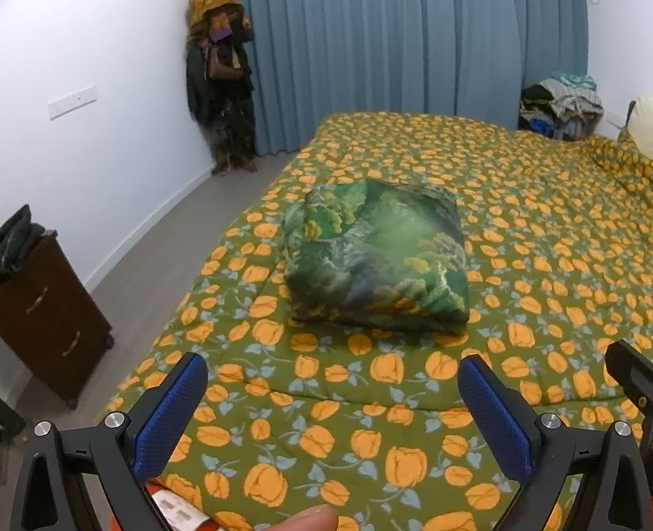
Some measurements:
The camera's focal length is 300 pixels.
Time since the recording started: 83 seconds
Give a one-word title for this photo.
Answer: Bedroom
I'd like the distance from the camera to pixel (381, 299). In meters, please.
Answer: 0.361m
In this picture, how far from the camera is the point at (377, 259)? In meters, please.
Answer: 0.376m
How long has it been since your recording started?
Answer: 83 seconds
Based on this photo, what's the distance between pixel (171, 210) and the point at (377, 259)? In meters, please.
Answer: 2.006m
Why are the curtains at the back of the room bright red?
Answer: The curtains at the back are not red; they are blue.
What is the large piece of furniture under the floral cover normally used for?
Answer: Sleeping or resting
